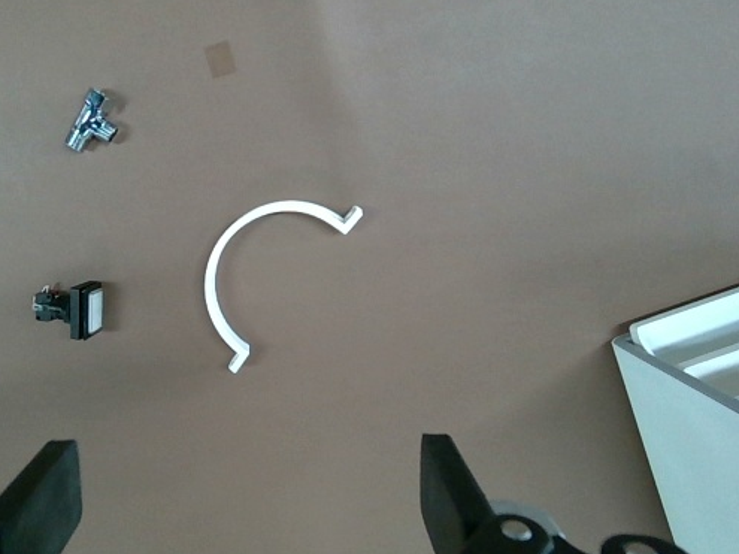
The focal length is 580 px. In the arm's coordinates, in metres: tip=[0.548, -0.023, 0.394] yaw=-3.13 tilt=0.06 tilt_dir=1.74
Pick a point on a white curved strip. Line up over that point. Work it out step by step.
White curved strip: at (339, 223)
Spot straight below the gripper: (275, 233)
Error right in the picture ≈ 0.060 m
Error up in the picture ≈ 0.011 m
Picture right, in the arm's axes = (cos(yaw), sin(yaw)) = (cos(-3.13), sin(-3.13)) = (-1.000, -0.012)
Picture up, in the arm's axes = (-sin(yaw), cos(yaw)) = (0.012, -1.000)
Move = error right × picture right + error up × picture up = 0.060 × (-1.000, -0.012) + 0.011 × (0.012, -1.000) = (-0.060, -0.012) m
Goal = tip + move = (0.548, -0.023) + (-0.060, -0.012) = (0.488, -0.035) m
Distance to move = √((-0.060)² + (-0.012)²) = 0.061 m
Lined up before the move (within 0.02 m)? 0.061 ≥ 0.02, so no
